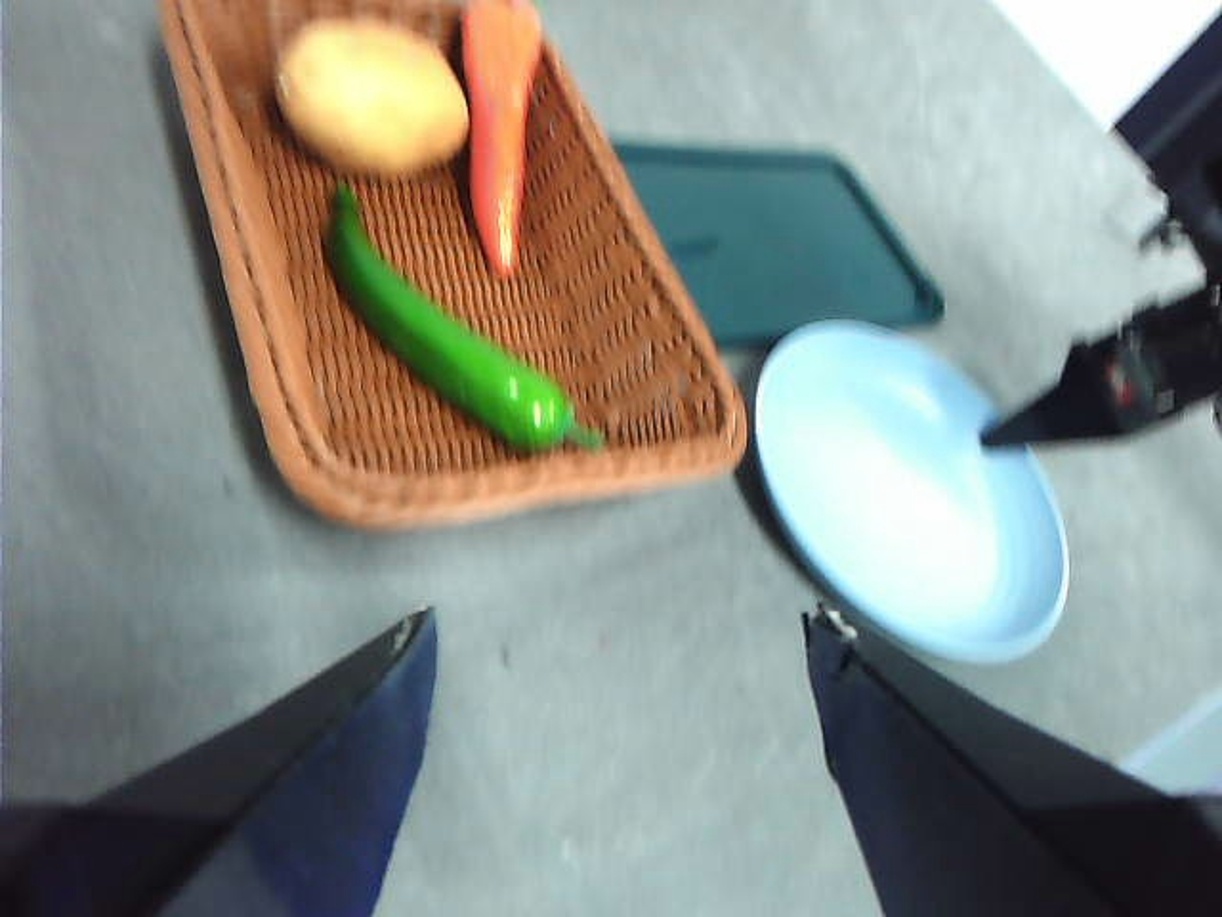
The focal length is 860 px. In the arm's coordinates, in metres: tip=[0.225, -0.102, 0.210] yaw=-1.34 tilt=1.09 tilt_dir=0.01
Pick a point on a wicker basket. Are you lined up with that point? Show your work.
Wicker basket: at (499, 486)
Going straight down, the gripper lands: below the picture
Gap right in the picture ~ 0.005 m
Gap up in the picture ~ 0.122 m
Picture right, in the arm's axes = (cos(yaw), sin(yaw)) = (cos(-1.34), sin(-1.34)) = (0.229, -0.973)
Picture up, in the arm's axes = (-sin(yaw), cos(yaw)) = (0.973, 0.229)
Move = gap right * picture right + gap up * picture up = 0.005 * (0.229, -0.973) + 0.122 * (0.973, 0.229) = (0.120, 0.023) m
New position = tip + move = (0.225, -0.102) + (0.120, 0.023) = (0.345, -0.079) m
Length of the move = sqrt(0.120**2 + 0.023**2) = 0.122 m
Lined up (within 0.02 m)? 0.122 >= 0.02, so no
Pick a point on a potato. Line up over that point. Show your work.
Potato: at (375, 94)
Going straight down, the gripper lands: below the picture
Gap right in the picture ~ -0.073 m
Gap up in the picture ~ 0.309 m
Picture right, in the arm's axes = (cos(yaw), sin(yaw)) = (cos(-1.34), sin(-1.34)) = (0.229, -0.973)
Picture up, in the arm's axes = (-sin(yaw), cos(yaw)) = (0.973, 0.229)
Move = gap right * picture right + gap up * picture up = -0.073 * (0.229, -0.973) + 0.309 * (0.973, 0.229) = (0.284, 0.142) m
New position = tip + move = (0.225, -0.102) + (0.284, 0.142) = (0.509, 0.040) m
Length of the move = sqrt(0.284**2 + 0.142**2) = 0.318 m
Lined up before the move (within 0.02 m)? 0.318 >= 0.02, so no
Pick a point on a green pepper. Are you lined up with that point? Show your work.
Green pepper: at (451, 354)
Going straight down, the gripper lands: below the picture
Gap right in the picture ~ -0.017 m
Gap up in the picture ~ 0.198 m
Picture right, in the arm's axes = (cos(yaw), sin(yaw)) = (cos(-1.34), sin(-1.34)) = (0.229, -0.973)
Picture up, in the arm's axes = (-sin(yaw), cos(yaw)) = (0.973, 0.229)
Move = gap right * picture right + gap up * picture up = -0.017 * (0.229, -0.973) + 0.198 * (0.973, 0.229) = (0.189, 0.062) m
New position = tip + move = (0.225, -0.102) + (0.189, 0.062) = (0.414, -0.040) m
Length of the move = sqrt(0.189**2 + 0.062**2) = 0.199 m
Lined up (within 0.02 m)? 0.199 >= 0.02, so no
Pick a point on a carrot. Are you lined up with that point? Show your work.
Carrot: at (503, 113)
Going straight down, the gripper lands: below the picture
Gap right in the picture ~ -0.016 m
Gap up in the picture ~ 0.341 m
Picture right, in the arm's axes = (cos(yaw), sin(yaw)) = (cos(-1.34), sin(-1.34)) = (0.229, -0.973)
Picture up, in the arm's axes = (-sin(yaw), cos(yaw)) = (0.973, 0.229)
Move = gap right * picture right + gap up * picture up = -0.016 * (0.229, -0.973) + 0.341 * (0.973, 0.229) = (0.328, 0.094) m
New position = tip + move = (0.225, -0.102) + (0.328, 0.094) = (0.553, -0.008) m
Length of the move = sqrt(0.328**2 + 0.094**2) = 0.341 m
Lined up (within 0.02 m)? 0.341 >= 0.02, so no
